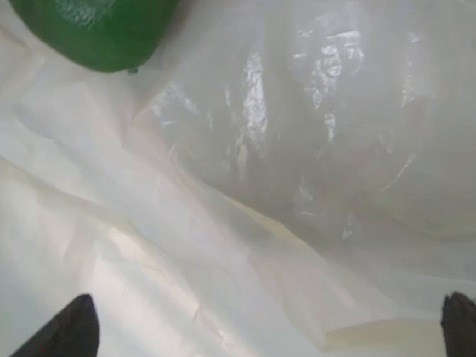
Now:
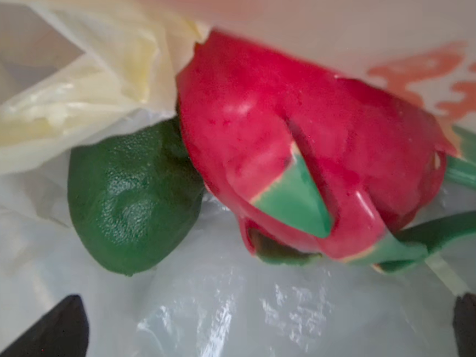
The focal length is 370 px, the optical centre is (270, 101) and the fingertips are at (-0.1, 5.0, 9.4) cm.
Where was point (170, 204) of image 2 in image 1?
out of view
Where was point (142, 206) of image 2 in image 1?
out of view
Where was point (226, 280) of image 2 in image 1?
[242, 33]
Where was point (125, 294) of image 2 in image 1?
[132, 97]
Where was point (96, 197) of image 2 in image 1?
out of view
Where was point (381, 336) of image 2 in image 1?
[433, 34]
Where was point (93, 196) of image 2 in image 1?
out of view
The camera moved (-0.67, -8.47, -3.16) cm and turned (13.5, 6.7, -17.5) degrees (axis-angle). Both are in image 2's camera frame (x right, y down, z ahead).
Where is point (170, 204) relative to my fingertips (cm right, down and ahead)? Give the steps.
Same point in image 1: out of view, so can't triangulate
Depth ≈ 16.6 cm
Right of the camera ≈ -4.5 cm
Down from the camera ≈ 4.3 cm
From the fingertips = (right, down, depth) - fingertips = (-4.5, 4.3, 16.6) - (-0.1, 5.0, 9.4) = (-4.4, -0.7, 7.2) cm
Between the fingers? no
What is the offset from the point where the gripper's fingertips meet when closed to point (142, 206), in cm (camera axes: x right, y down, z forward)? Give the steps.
Same point in image 1: out of view, so can't triangulate
Depth ≈ 16.2 cm
Right of the camera ≈ -5.6 cm
Down from the camera ≈ 4.3 cm
From the fingertips = (right, down, depth) - fingertips = (-5.6, 4.3, 16.2) - (-0.1, 5.0, 9.4) = (-5.5, -0.7, 6.8) cm
Between the fingers? no
